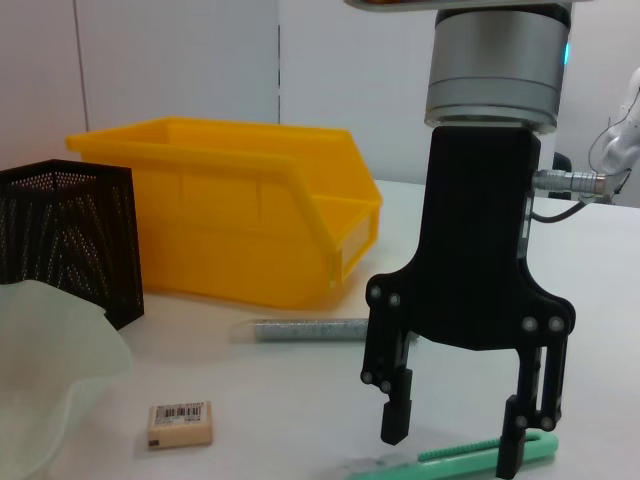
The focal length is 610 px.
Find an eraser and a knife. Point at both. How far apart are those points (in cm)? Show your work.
Eraser: at (180, 423), depth: about 30.7 cm
Knife: at (471, 460), depth: about 29.4 cm
Offset across the image: about 14.3 cm
Depth offset = 30.7 - 29.4 = 1.3 cm
Straight-line distance = sqrt(offset across the image^2 + depth offset^2) = sqrt(14.3^2 + 1.3^2) = 14.4 cm
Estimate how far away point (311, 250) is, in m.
0.431
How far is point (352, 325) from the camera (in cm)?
41.4
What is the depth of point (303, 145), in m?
0.537
